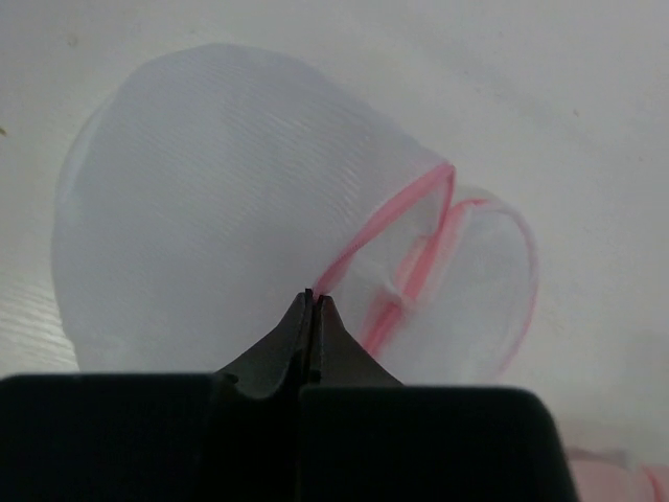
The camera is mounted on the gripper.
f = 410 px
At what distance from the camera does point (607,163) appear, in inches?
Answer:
approx. 13.5 inches
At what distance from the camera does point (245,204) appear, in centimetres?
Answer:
approx. 26.2 centimetres
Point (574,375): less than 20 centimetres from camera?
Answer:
nope
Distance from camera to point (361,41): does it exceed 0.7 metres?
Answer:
nope
